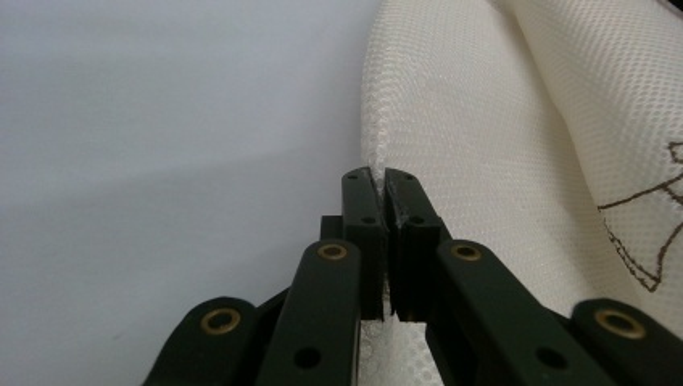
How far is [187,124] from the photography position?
0.472 feet

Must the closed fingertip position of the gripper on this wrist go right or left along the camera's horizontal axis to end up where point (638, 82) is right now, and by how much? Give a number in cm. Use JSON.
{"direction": "right", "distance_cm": 14.9}

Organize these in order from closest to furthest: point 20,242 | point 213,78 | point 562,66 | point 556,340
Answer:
1. point 556,340
2. point 20,242
3. point 213,78
4. point 562,66

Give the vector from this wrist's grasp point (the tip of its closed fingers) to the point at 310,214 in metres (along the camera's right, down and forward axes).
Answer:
(-0.024, 0.008, 0.043)

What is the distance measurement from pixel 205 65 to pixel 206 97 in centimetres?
1.7

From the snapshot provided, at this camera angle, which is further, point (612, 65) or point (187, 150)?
point (612, 65)

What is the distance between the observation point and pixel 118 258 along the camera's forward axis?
0.12 meters

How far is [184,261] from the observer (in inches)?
4.97

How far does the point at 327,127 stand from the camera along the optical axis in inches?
6.93

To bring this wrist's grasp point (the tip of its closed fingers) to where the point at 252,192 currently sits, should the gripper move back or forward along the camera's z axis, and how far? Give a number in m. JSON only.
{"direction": "forward", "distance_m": 0.035}

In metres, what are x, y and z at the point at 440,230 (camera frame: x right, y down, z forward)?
(0.023, 0.009, 0.082)

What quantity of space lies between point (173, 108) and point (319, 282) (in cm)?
11.3

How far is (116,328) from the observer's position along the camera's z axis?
112 millimetres

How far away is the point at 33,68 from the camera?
128 millimetres

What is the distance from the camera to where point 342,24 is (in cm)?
21.1

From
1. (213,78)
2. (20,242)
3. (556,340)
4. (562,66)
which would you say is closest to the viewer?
(556,340)

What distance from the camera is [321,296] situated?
63mm

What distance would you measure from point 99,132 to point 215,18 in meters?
0.08

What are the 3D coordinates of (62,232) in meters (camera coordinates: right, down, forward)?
(-0.092, 0.013, 0.114)

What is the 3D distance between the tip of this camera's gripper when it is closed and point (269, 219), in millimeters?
53

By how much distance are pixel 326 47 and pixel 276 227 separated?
111 millimetres

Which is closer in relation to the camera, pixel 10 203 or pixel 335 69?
pixel 10 203

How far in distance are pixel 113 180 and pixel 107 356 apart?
5.9 cm

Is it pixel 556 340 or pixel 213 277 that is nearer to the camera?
pixel 556 340

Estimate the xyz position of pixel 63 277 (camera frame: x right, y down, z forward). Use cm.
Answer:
(-8.9, 2.7, 11.0)

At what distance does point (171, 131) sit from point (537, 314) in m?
0.14

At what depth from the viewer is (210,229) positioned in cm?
13.4
